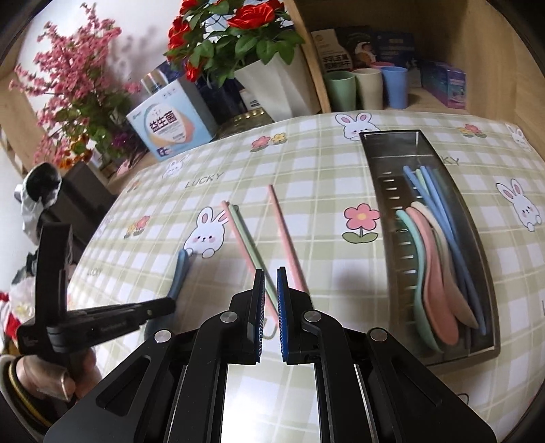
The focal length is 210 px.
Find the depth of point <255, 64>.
325 mm
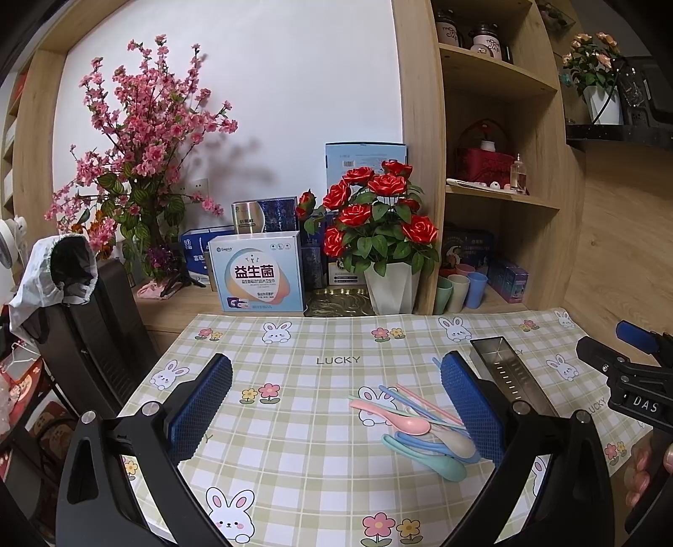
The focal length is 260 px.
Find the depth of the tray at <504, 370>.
453 mm
